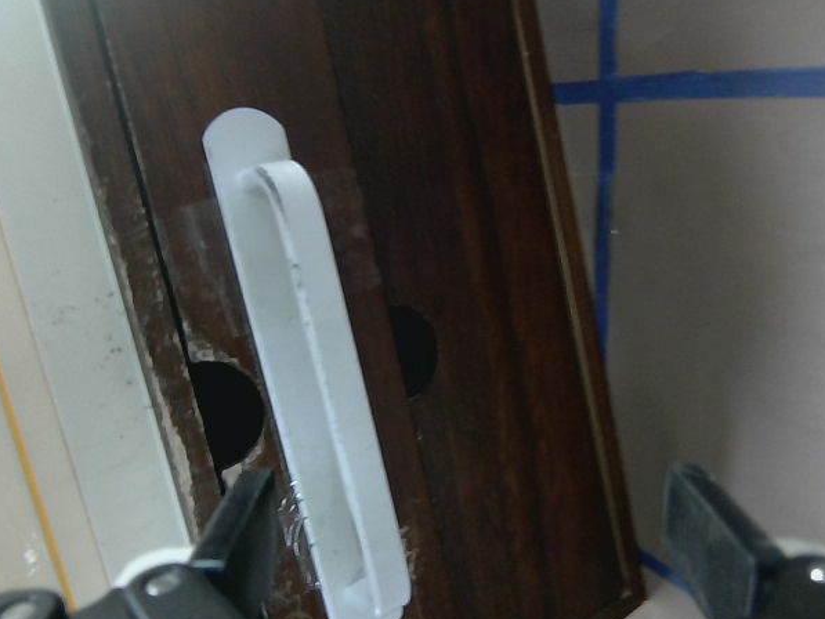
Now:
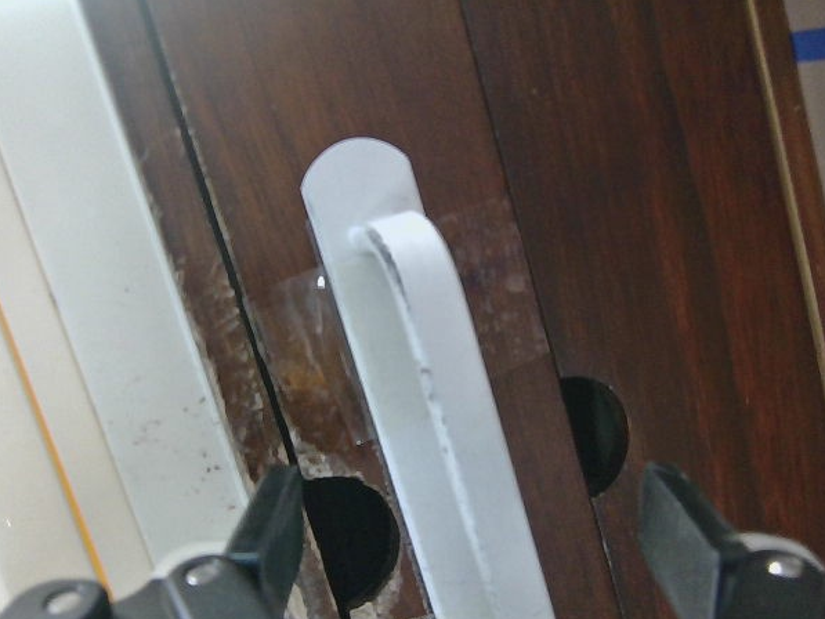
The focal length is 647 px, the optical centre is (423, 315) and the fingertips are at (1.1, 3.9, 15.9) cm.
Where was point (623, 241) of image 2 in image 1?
[436, 212]
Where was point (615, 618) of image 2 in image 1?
[425, 489]
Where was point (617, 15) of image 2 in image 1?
[434, 53]
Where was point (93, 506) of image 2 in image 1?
[13, 371]
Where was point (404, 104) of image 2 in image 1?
[281, 90]
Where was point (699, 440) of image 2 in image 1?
[488, 363]
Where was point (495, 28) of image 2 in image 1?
[349, 47]
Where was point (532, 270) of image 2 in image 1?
[371, 223]
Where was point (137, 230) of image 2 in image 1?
[66, 154]
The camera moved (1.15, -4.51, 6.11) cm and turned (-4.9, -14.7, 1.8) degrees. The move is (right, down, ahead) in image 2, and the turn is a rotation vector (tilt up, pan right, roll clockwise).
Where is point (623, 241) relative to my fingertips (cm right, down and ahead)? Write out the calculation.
In image 1: (436, 212)
Lens distortion: small
Without the rotation = (436, 212) rotated by (4.9, 14.7, -1.8) degrees = (604, 146)
Shift in y = 146 − 241 = -95 px
Pixels from centre = 146 − 315 = -169 px
Depth = (focal length × move down − pixels from centre × move ahead) ÷ shift = (647 × (-4.51) − (-169) × 6.11) ÷ (-95) = (-2917.97 − (-1032.59)) ÷ (-95) = -1885.38 ÷ (-95) = 19.8 cm
Right of the camera = (x − centre x) × depth ÷ focal length = (623 − 423) × 19.8 ÷ 647 = 6.1 cm
Down from the camera = (y − centre y) × depth ÷ focal length = (241 − 315) × 19.8 ÷ 647 = -2.3 cm
From the fingertips = (right, down, depth) − fingertips = (6.1, -2.3, 19.8) − (1.1, 3.9, 15.9) = (5.0, -6.2, 3.9) cm
Between the fingers? no
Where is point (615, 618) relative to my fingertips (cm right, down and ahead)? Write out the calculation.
In image 1: (425, 489)
Lens distortion: small
Without the rotation = (425, 489) rotated by (4.9, 14.7, -1.8) degrees = (598, 433)
Shift in y = 433 − 618 = -185 px
Pixels from centre = 433 − 315 = 118 px
Depth = (focal length × move down − pixels from centre × move ahead) ÷ shift = (647 × (-4.51) − 118 × 6.11) ÷ (-185) = (-2917.97 − 720.98) ÷ (-185) = -3638.95 ÷ (-185) = 19.7 cm
Right of the camera = (x − centre x) × depth ÷ focal length = (615 − 423) × 19.7 ÷ 647 = 5.8 cm
Down from the camera = (y − centre y) × depth ÷ focal length = (618 − 315) × 19.7 ÷ 647 = 9.2 cm
From the fingertips = (right, down, depth) − fingertips = (5.8, 9.2, 19.7) − (1.1, 3.9, 15.9) = (4.7, 5.3, 3.8) cm
Between the fingers? no
